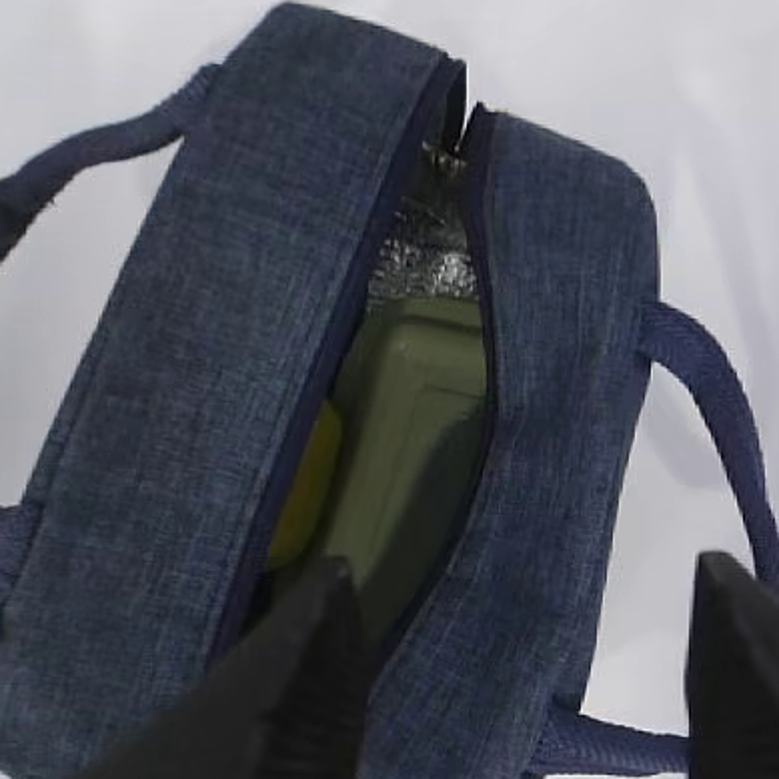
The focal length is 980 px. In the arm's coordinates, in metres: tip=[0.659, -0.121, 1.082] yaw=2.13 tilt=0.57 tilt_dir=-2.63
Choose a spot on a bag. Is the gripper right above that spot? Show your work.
Bag: at (177, 333)
Where the gripper would land: (497, 588)
Offset right in the picture ≈ -0.078 m
Offset up in the picture ≈ 0.063 m
Picture right, in the arm's axes = (cos(yaw), sin(yaw)) = (cos(2.13), sin(2.13)) = (-0.531, 0.848)
Picture up, in the arm's axes = (-sin(yaw), cos(yaw)) = (-0.848, -0.531)
Move = offset right × picture right + offset up × picture up = -0.078 × (-0.531, 0.848) + 0.063 × (-0.848, -0.531) = (-0.012, -0.100) m
Target = tip + move = (0.659, -0.121) + (-0.012, -0.100) = (0.647, -0.221) m
Distance to move = √((-0.012)² + (-0.100)²) = 0.101 m
Lined up (within 0.02 m)? 0.101 ≥ 0.02, so no
